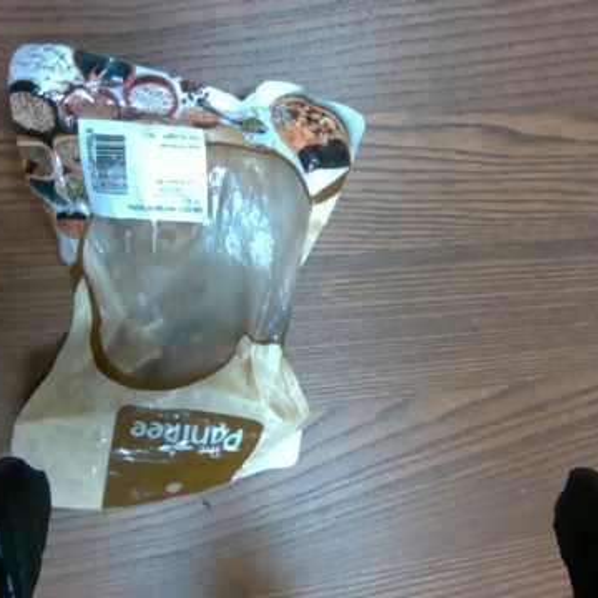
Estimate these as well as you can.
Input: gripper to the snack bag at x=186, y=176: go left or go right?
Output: left
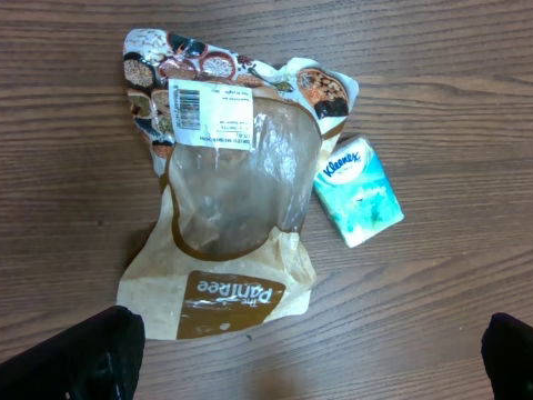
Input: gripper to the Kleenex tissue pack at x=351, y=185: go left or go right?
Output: right
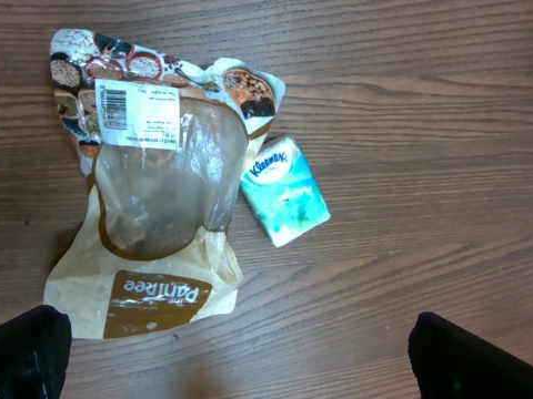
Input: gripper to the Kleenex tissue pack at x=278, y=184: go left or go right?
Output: right
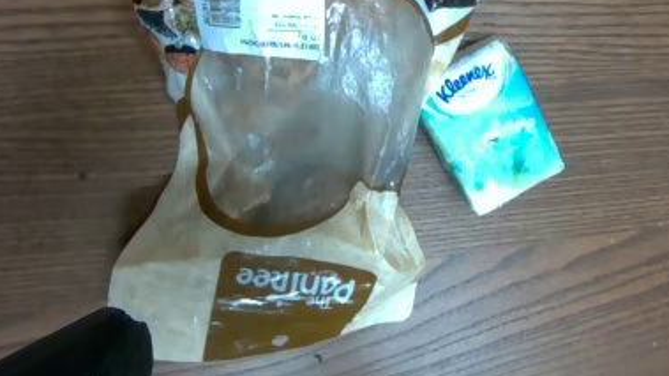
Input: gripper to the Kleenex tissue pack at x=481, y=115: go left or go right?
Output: right
